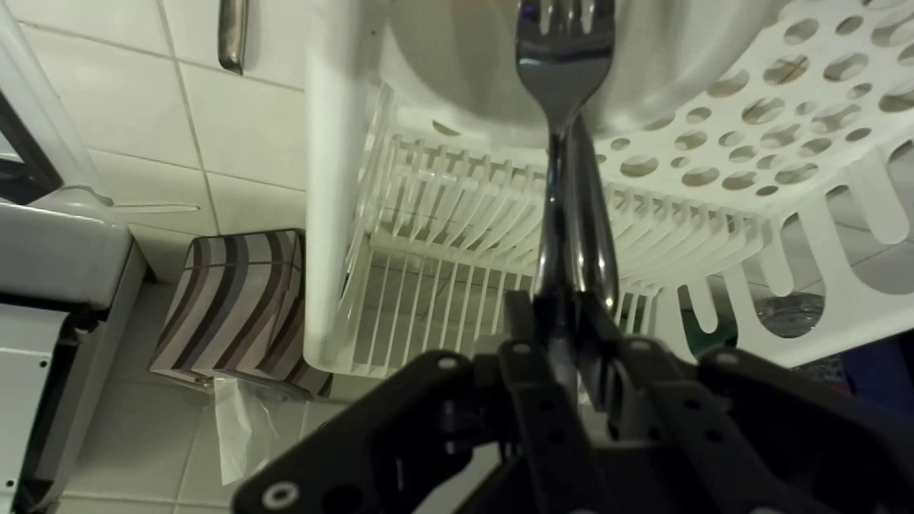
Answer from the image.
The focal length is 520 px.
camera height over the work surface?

Around 24.1 cm

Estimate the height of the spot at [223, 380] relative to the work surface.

Around 13.6 cm

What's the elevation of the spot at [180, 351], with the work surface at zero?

Around 11.7 cm

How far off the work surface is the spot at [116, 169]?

Around 0.0 cm

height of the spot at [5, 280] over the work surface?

Around 6.6 cm

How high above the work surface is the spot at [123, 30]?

Around 0.0 cm

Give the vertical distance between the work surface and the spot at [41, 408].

Around 17.2 cm

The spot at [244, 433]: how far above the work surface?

Around 17.5 cm

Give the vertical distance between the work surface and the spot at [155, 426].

Around 16.0 cm

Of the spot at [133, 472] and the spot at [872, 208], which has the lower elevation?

The spot at [872, 208]

